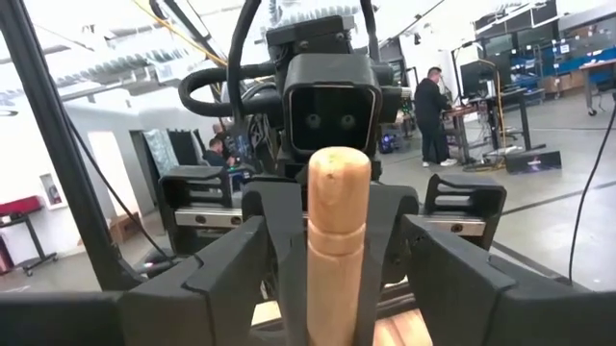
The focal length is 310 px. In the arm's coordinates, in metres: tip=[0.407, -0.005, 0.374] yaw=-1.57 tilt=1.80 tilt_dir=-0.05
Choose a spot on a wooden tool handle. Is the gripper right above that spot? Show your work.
Wooden tool handle: at (339, 166)
Where the gripper would land: (353, 306)
Gap right in the picture: about 0.004 m
Gap up in the picture: about -0.028 m (measured in the arm's xy plane; from this camera angle, the point appears above the landing spot)
Picture right, in the arm's axes = (cos(yaw), sin(yaw)) = (cos(-1.57), sin(-1.57)) = (0.001, -1.000)
Picture up, in the arm's axes = (-sin(yaw), cos(yaw)) = (1.000, 0.001)
Move = gap right * picture right + gap up * picture up = 0.004 * (0.001, -1.000) + (-0.028) * (1.000, 0.001) = (-0.028, -0.004) m
Goal = tip + move = (0.407, -0.005) + (-0.028, -0.004) = (0.379, -0.009) m
Length of the move = sqrt((-0.028)^2 + (-0.004)^2) = 0.028 m
Lined up (within 0.02 m)? 0.028 >= 0.02, so no
